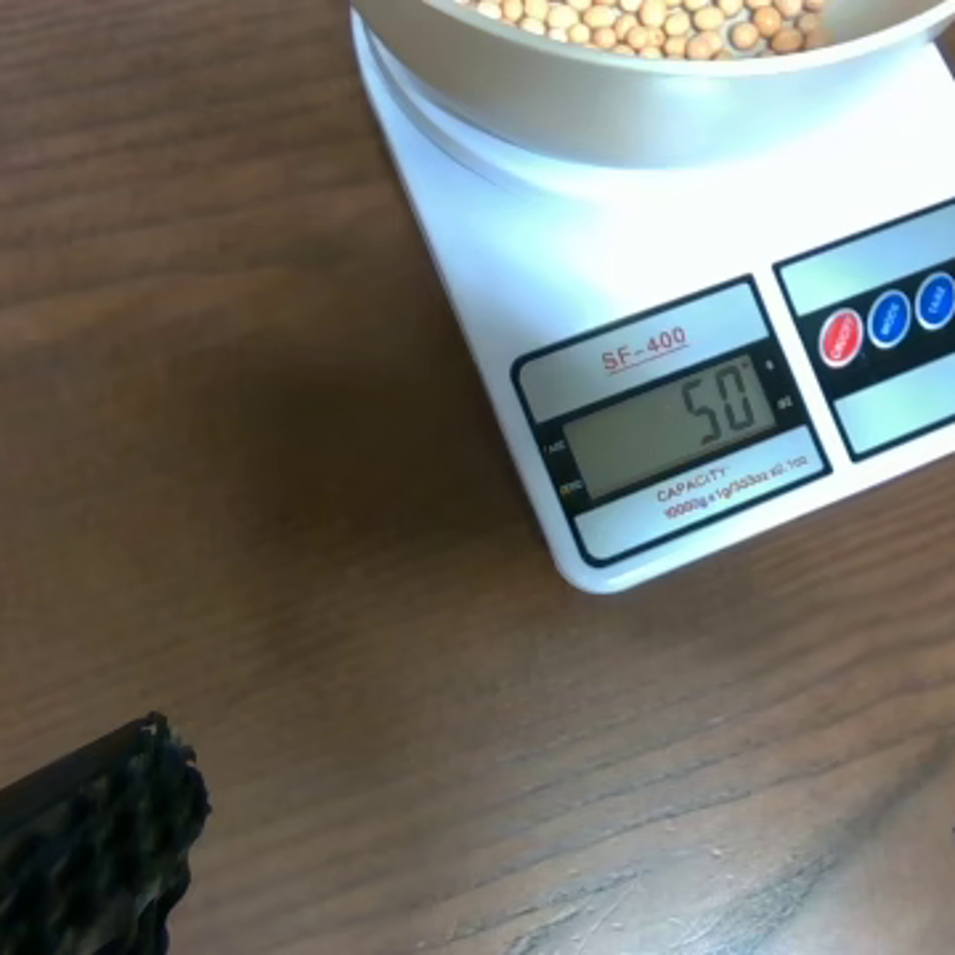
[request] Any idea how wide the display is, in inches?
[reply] ~0.8 inches
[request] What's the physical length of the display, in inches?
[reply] ~2.0 inches
